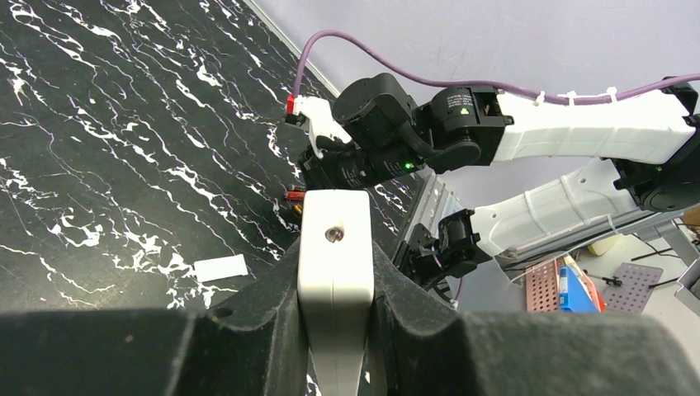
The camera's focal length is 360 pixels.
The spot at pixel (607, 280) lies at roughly 256.2 cm from the camera.
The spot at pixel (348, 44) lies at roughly 75.4 cm from the camera.
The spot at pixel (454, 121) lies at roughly 34.9 cm from the camera.
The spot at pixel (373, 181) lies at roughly 42.8 cm from the camera.
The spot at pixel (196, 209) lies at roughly 43.5 cm from the camera.
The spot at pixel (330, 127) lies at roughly 43.4 cm from the camera.
